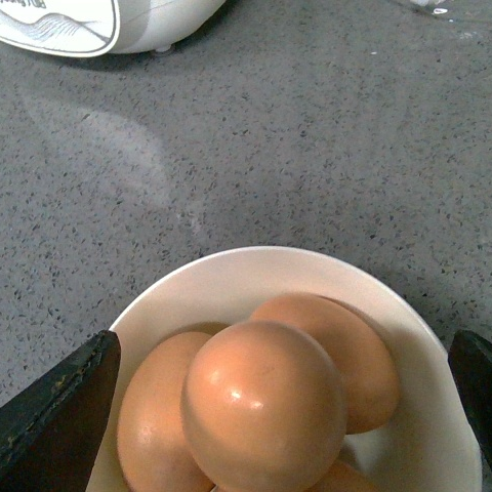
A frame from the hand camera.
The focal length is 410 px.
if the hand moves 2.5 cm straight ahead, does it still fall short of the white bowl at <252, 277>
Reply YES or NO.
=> YES.
